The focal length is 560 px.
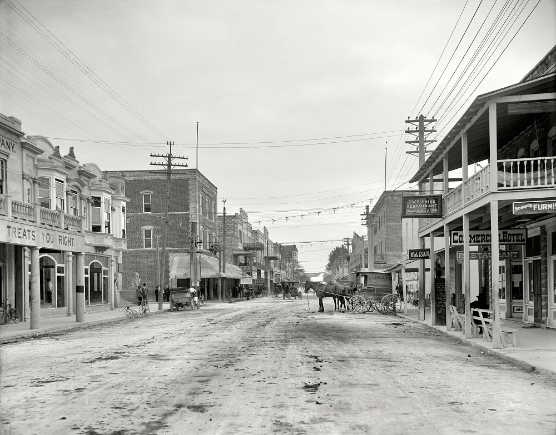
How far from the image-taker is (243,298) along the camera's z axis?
2586 inches

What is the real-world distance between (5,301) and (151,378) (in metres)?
18.0

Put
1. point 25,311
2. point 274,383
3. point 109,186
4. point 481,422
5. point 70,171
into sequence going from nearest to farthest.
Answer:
point 481,422 → point 274,383 → point 25,311 → point 70,171 → point 109,186

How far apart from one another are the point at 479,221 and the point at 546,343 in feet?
23.4

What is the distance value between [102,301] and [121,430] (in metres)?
32.1

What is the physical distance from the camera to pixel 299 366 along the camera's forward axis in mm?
10742

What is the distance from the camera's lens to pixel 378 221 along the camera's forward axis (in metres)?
71.0

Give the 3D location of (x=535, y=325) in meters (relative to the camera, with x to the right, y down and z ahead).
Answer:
(9.16, 3.85, 19.95)

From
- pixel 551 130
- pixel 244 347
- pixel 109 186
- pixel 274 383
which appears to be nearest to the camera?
pixel 274 383

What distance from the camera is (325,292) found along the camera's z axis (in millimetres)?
30797

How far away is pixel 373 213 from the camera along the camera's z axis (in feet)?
238

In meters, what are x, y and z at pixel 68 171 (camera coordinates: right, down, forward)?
(-11.68, -2.57, 31.31)

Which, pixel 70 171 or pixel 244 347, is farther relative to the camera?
pixel 70 171

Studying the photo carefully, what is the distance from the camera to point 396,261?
61.6 metres

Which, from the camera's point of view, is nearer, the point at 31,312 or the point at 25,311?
the point at 31,312

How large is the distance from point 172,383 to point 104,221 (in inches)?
1160

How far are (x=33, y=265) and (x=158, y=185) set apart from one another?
34.7 m

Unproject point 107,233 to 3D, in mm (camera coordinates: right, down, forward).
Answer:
(-11136, 1050, 36562)

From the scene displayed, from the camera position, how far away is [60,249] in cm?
2353

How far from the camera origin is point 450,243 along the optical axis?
1848cm

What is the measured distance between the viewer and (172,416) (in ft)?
22.6

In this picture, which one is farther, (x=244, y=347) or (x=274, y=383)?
(x=244, y=347)

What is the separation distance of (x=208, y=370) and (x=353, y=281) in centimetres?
3742
